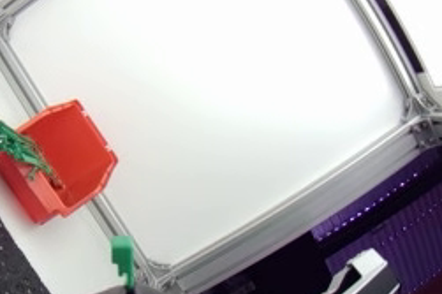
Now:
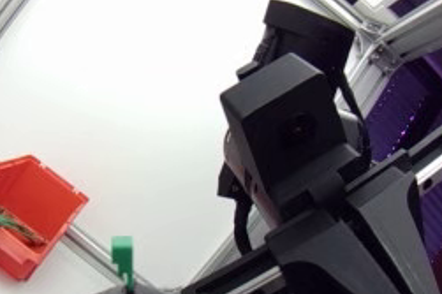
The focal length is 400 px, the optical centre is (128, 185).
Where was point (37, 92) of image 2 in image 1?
[98, 37]
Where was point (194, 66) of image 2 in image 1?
[255, 69]
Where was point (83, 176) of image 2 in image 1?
[118, 134]
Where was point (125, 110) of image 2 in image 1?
[177, 85]
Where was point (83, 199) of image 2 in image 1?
[113, 159]
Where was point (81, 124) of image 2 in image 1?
[130, 83]
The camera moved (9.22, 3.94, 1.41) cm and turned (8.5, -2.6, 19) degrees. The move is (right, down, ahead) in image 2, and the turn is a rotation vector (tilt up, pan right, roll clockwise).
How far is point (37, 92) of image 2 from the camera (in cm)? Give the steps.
Match in image 1: (98, 37)
Lens distortion: too large to triangulate
Estimated depth ≈ 85.6 cm
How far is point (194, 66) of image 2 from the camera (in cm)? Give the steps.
Match in image 1: (255, 69)
Lens distortion: too large to triangulate
Estimated depth ≈ 80.1 cm
